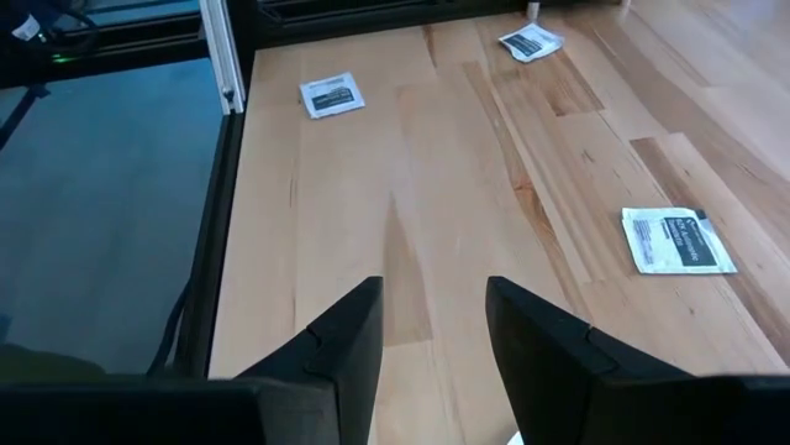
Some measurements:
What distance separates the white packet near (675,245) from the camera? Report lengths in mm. The depth is 254 mm.
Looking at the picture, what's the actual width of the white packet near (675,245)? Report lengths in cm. Somewhere near 5.8 cm.
